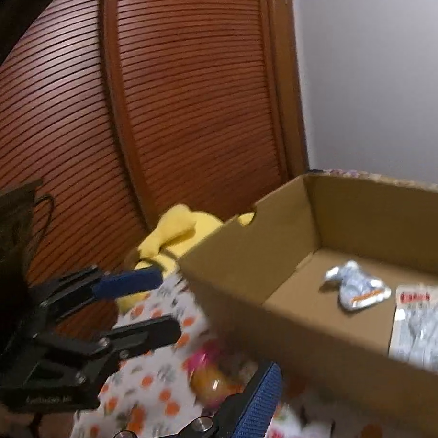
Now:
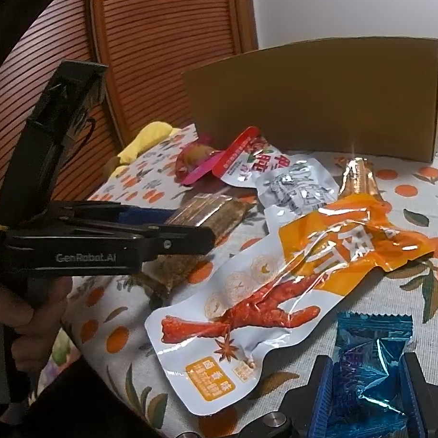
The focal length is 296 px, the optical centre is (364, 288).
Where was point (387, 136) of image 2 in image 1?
[408, 423]
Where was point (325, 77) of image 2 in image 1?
[338, 367]
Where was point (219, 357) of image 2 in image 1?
out of view
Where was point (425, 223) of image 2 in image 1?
out of view
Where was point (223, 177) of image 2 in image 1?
out of view
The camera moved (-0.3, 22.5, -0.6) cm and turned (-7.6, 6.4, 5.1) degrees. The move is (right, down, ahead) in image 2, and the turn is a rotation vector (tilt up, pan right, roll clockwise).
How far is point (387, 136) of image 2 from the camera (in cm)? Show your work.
Match in image 1: (408, 423)
Lens distortion: too large to triangulate
Depth by eye ≈ 25.3 cm
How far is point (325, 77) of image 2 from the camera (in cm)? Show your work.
Match in image 1: (338, 367)
Lens distortion: too large to triangulate
Depth by eye ≈ 21.9 cm
